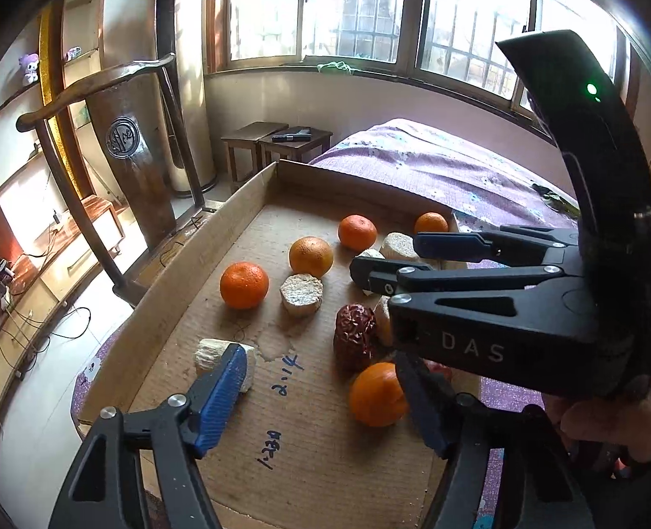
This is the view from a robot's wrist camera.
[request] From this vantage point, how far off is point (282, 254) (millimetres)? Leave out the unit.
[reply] 222
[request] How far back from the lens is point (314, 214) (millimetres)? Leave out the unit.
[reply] 268
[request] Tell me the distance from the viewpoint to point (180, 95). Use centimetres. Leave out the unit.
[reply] 118.0
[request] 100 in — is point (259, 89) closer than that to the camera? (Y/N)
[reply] Y
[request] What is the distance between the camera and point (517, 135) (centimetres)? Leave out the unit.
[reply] 91.8
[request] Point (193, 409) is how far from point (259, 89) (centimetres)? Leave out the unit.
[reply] 179.4
